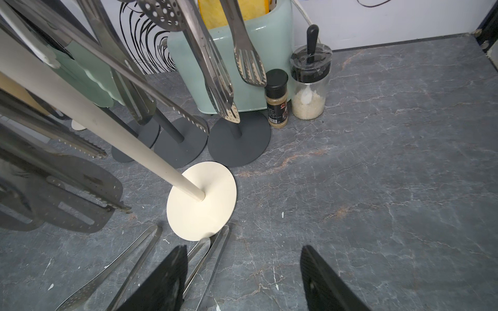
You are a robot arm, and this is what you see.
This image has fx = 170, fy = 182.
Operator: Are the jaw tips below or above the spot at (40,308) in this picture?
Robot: The jaw tips appear above the spot at (40,308) in the picture.
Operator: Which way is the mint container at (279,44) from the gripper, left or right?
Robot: In the photo, the mint container at (279,44) is found to the right of the gripper.
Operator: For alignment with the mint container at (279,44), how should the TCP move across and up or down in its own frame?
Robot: Aligning the claw with the mint container at (279,44) in the end effector's frame takes 54 mm right and 111 mm up.
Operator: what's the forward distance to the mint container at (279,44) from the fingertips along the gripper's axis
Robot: The forward distance from the fingertips along the approach axis to the mint container at (279,44) is 256 mm.
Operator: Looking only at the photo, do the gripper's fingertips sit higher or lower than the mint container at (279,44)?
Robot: The gripper's fingertips are lower in the photo.
